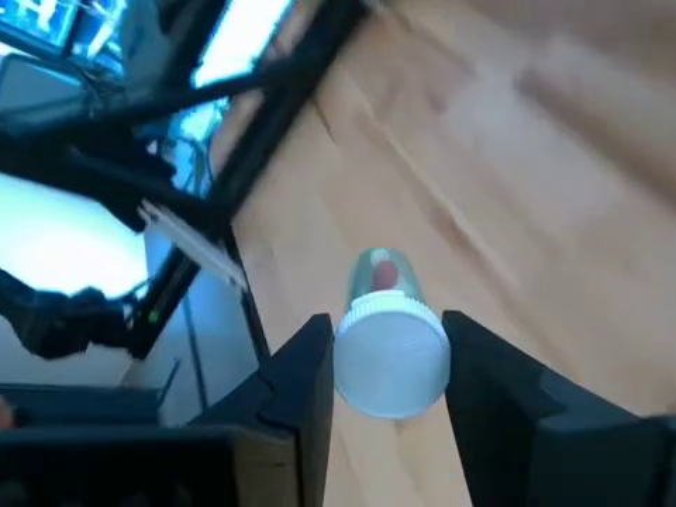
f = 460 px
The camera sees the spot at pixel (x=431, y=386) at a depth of 9 centimeters.
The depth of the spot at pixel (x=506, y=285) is 28 centimeters.
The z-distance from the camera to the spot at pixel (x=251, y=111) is 57 centimeters.
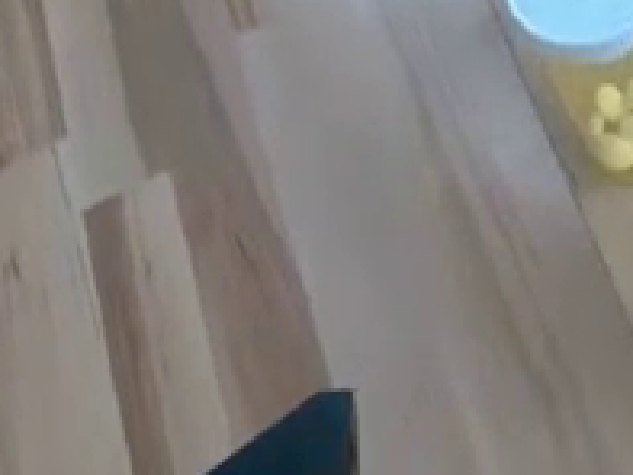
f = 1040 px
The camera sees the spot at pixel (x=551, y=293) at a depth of 36 centimeters.
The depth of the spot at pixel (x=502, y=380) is 36 centimeters.
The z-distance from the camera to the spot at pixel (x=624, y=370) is 34 centimeters.
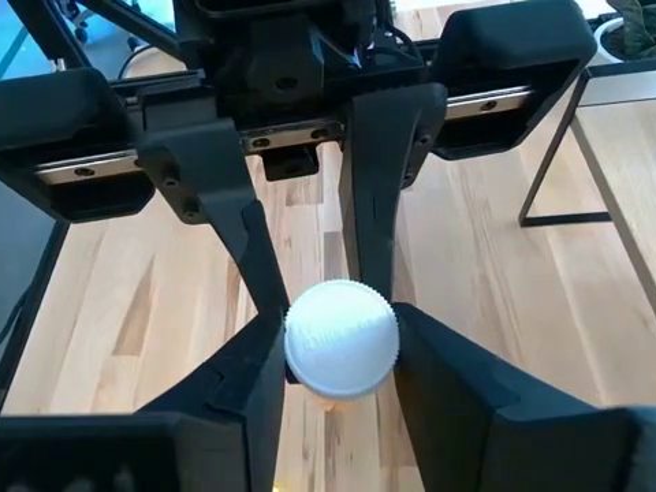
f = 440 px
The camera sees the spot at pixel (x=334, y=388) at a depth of 9 centimeters.
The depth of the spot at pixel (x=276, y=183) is 52 centimeters.
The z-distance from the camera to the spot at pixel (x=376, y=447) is 36 centimeters.
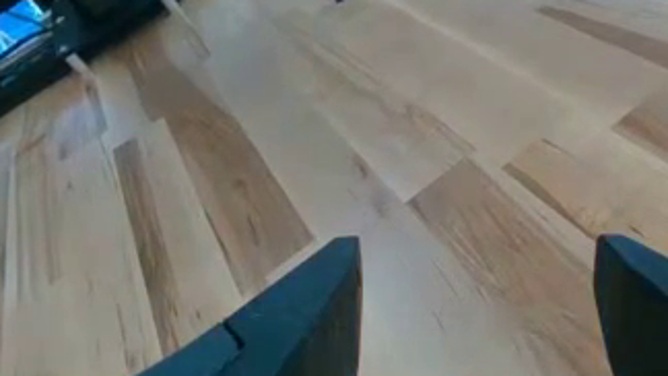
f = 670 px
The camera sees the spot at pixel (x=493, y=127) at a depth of 33 centimeters.
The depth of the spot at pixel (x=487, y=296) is 26 centimeters.
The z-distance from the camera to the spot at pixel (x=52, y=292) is 42 centimeters.
